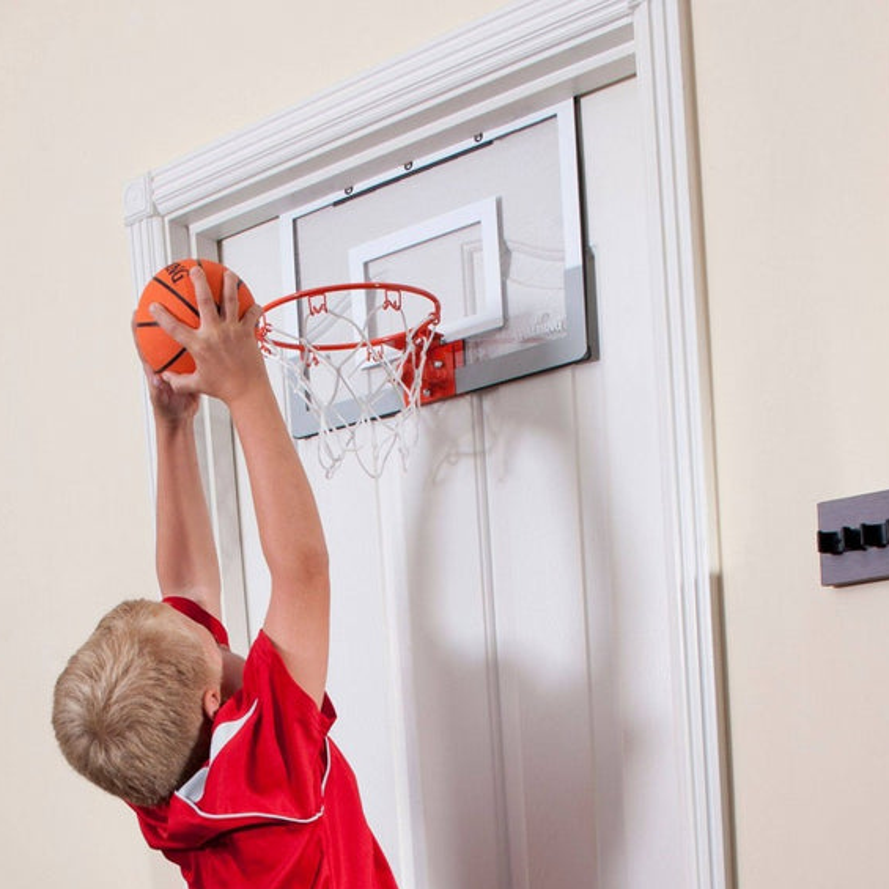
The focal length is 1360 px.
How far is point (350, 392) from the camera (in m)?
2.025
